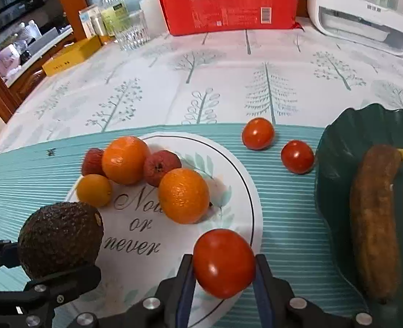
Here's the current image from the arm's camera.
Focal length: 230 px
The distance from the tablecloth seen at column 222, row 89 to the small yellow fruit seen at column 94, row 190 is 19.3 centimeters.
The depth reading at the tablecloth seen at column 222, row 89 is 27.7 centimeters.
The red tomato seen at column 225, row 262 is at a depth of 9.6 centimeters.
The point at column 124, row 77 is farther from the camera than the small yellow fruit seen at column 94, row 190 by 18.5 centimeters.
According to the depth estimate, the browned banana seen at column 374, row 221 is 10.3 centimeters from the camera.
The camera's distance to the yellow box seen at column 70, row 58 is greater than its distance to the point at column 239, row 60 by 18.7 centimeters.
